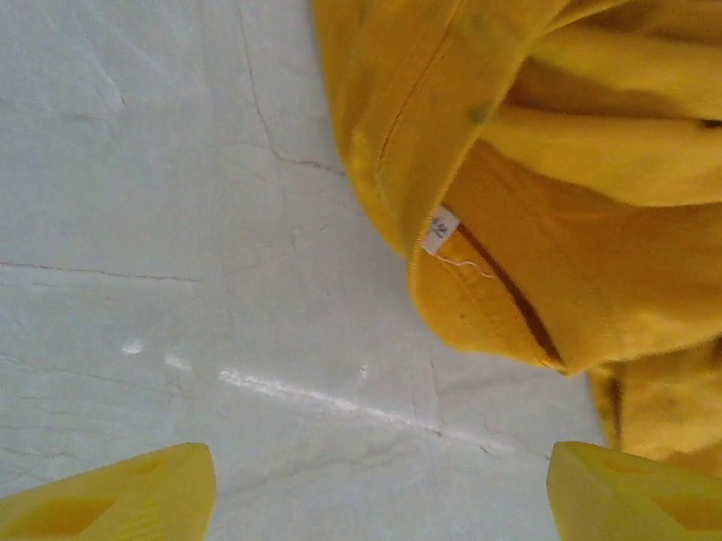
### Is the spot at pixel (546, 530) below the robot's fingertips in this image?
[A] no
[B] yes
B

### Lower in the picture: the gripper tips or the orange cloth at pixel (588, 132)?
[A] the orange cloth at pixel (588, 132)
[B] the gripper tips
B

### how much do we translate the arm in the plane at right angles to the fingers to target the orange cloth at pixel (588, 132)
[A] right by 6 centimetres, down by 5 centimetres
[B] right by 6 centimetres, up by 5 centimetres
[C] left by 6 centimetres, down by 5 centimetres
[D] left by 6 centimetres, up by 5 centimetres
B

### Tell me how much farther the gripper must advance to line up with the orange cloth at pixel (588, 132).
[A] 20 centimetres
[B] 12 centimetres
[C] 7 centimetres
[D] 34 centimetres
C

